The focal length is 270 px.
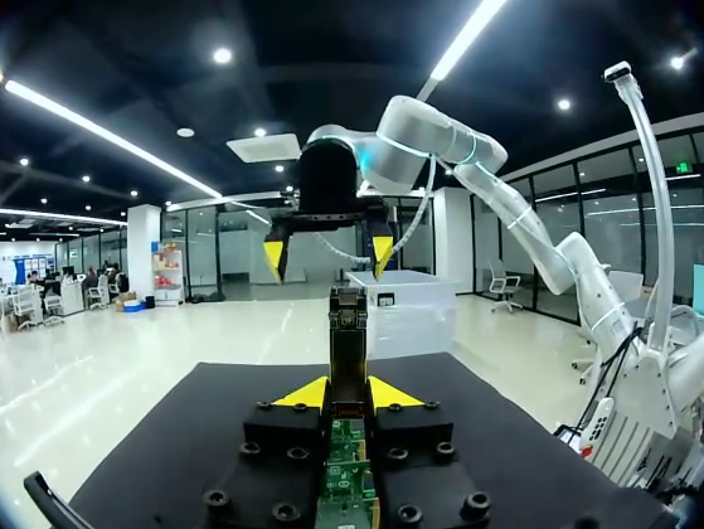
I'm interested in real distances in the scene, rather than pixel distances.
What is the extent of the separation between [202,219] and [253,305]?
239.9cm

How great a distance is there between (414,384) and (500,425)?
21.9cm

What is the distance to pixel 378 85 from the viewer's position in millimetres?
2275

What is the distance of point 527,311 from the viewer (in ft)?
13.712

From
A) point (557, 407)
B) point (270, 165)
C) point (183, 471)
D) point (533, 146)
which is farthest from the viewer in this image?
point (270, 165)

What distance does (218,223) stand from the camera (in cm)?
542.6

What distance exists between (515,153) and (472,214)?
2108 millimetres

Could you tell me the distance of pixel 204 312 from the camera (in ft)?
14.662

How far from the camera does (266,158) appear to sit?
364.8 cm

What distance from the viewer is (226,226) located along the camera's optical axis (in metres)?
5.474

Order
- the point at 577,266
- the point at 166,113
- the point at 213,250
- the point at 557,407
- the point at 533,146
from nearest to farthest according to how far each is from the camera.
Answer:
the point at 577,266
the point at 557,407
the point at 166,113
the point at 533,146
the point at 213,250

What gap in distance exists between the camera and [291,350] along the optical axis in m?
2.764

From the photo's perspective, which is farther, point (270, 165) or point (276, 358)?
point (270, 165)

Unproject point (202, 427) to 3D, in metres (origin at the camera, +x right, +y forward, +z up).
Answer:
(-0.256, 0.332, -0.270)

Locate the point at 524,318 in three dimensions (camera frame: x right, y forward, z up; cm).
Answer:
(293.4, 375.5, -86.9)

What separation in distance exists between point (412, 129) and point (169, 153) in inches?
167.68

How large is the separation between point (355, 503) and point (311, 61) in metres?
2.708

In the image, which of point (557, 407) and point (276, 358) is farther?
point (276, 358)

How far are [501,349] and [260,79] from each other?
12.718ft

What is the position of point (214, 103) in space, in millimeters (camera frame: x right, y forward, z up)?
(-1535, 2291, 1830)

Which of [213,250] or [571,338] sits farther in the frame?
[213,250]

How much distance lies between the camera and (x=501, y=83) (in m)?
1.924

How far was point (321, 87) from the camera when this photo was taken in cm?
231.8
